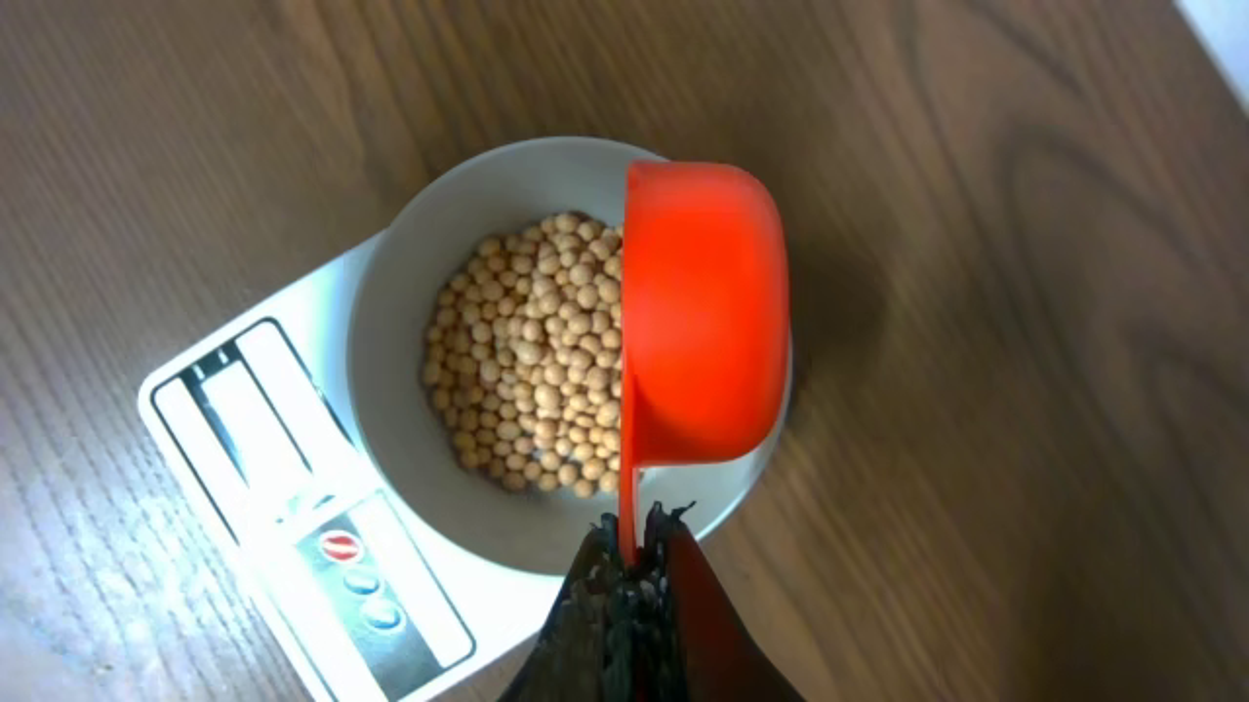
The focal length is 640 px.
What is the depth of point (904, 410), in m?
0.264
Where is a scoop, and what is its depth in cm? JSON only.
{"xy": [705, 281], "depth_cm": 10.5}
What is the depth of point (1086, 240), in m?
0.275
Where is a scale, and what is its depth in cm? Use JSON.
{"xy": [393, 611], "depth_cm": 22.3}
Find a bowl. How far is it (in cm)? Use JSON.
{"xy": [543, 176], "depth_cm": 18.6}
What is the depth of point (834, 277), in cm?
26.4
